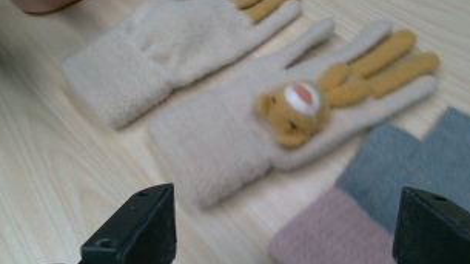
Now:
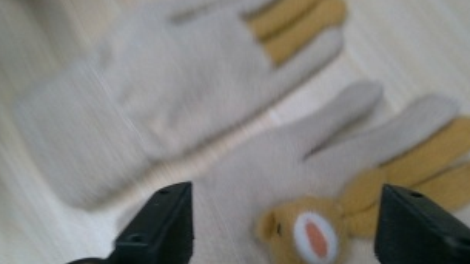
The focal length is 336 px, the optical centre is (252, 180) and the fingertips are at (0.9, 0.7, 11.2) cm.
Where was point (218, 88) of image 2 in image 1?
[214, 36]
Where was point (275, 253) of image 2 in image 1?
[274, 120]
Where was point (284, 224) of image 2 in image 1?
[277, 96]
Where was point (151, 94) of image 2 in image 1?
[166, 41]
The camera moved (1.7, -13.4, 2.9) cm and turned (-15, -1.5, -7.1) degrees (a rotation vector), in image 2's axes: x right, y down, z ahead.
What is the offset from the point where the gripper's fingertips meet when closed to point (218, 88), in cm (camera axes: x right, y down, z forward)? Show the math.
Same point in image 1: (214, 36)
Lens distortion: small
Corrected for the turn = (214, 36) rotated by (15, 1.5, 7.1) degrees = (244, -88)
Disparity in y = -88 − 88 = -176 px
Pixels from centre = -88 − 180 = -268 px
Depth = (focal length × move down − pixels from centre × move ahead) / disparity = (336 × (-13.4) − (-268) × 2.9) / (-176) = (-4502.4 − (-777.2)) / (-176) = -3725.2 / (-176) = 21.2 cm
Right of the camera = (x − centre x) × depth / focal length = (218 − 252) × 21.2 / 336 = -2.1 cm
Down from the camera = (y − centre y) × depth / focal length = (88 − 180) × 21.2 / 336 = -5.8 cm
From the fingertips = (right, down, depth) − fingertips = (-2.1, -5.8, 21.2) − (0.9, 0.7, 11.2) = (-3.0, -6.5, 10.0) cm
Between the fingers? no
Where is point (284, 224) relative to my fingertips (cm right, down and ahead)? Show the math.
Same point in image 1: (277, 96)
Lens distortion: small
Corrected for the turn = (277, 96) rotated by (15, 1.5, 7.1) degrees = (306, -2)
Disparity in y = -2 − 224 = -226 px
Pixels from centre = -2 − 180 = -182 px
Depth = (focal length × move down − pixels from centre × move ahead) / disparity = (336 × (-13.4) − (-182) × 2.9) / (-226) = (-4502.4 − (-527.8)) / (-226) = -3974.6 / (-226) = 17.6 cm
Right of the camera = (x − centre x) × depth / focal length = (284 − 252) × 17.6 / 336 = 1.7 cm
Down from the camera = (y − centre y) × depth / focal length = (224 − 180) × 17.6 / 336 = 2.3 cm
From the fingertips = (right, down, depth) − fingertips = (1.7, 2.3, 17.6) − (0.9, 0.7, 11.2) = (0.8, 1.6, 6.4) cm
Between the fingers? no
